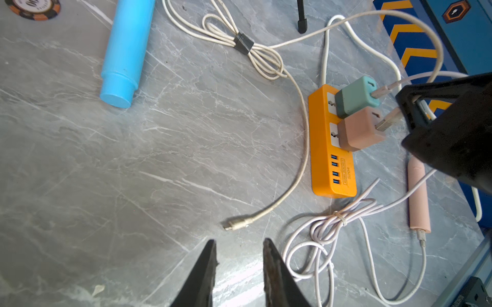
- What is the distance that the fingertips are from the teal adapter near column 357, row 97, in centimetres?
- ~24.1 cm
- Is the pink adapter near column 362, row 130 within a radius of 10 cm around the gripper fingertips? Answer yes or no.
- no
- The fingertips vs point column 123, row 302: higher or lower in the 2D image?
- higher
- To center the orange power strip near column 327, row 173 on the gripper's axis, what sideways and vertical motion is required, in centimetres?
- 11.3 cm to the right, then 3.9 cm down
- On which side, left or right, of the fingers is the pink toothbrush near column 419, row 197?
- right
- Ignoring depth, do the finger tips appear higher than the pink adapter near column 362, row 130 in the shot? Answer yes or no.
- no
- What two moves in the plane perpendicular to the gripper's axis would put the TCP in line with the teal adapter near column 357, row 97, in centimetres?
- 15.8 cm to the right, then 4.3 cm up
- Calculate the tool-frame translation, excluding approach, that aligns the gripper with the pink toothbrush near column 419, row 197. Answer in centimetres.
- 32.1 cm to the right, then 12.2 cm down
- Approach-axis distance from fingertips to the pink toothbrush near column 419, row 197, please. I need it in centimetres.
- ~17.7 cm
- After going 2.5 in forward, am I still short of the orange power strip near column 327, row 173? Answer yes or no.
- yes
